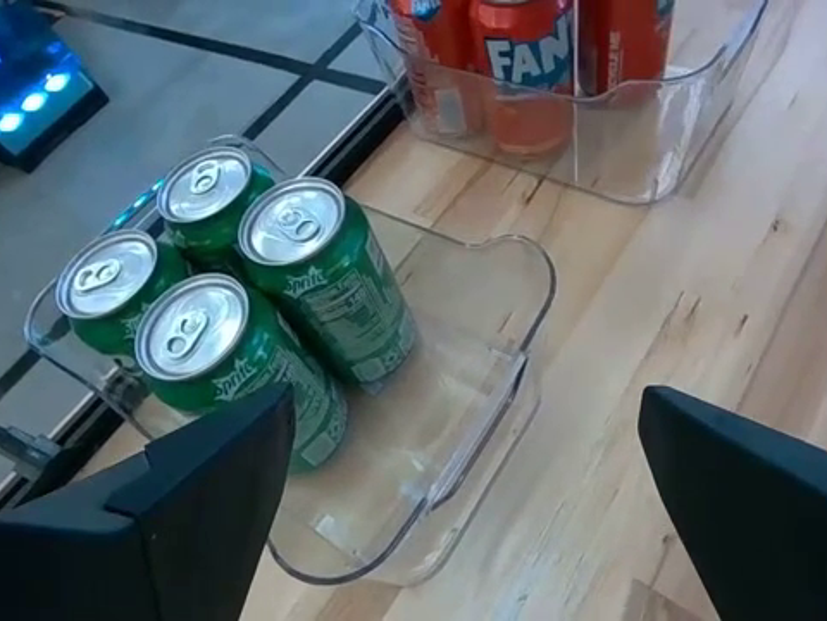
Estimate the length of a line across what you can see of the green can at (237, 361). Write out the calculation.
Actual size ≈ 12.2 cm
Endpoints: (147, 312), (345, 420)
Size in pixels = √((345 − 147)² + (420 − 312)²) = 226 px
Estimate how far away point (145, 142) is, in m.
2.181
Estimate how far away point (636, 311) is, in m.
0.341
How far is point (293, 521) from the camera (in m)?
0.320
